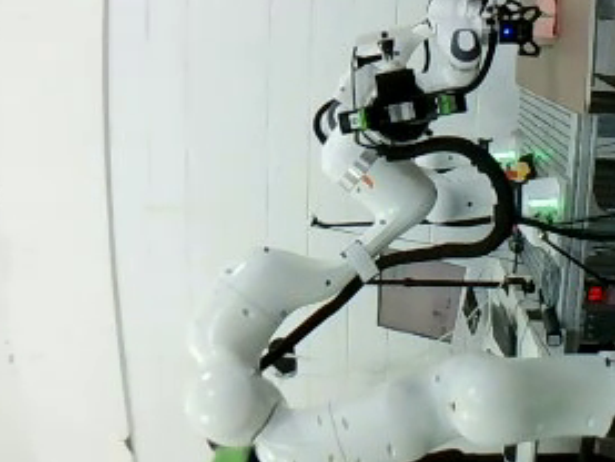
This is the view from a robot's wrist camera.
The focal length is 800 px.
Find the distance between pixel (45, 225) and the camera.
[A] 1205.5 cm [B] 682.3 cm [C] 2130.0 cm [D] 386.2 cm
D

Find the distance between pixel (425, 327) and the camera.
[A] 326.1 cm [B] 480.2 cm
A

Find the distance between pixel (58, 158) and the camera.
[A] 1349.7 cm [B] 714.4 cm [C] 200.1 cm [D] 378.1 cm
D

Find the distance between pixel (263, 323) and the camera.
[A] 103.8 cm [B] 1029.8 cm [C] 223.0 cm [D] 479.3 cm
A

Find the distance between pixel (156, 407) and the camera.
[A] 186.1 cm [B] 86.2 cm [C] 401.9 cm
C

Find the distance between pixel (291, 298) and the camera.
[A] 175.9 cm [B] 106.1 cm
B

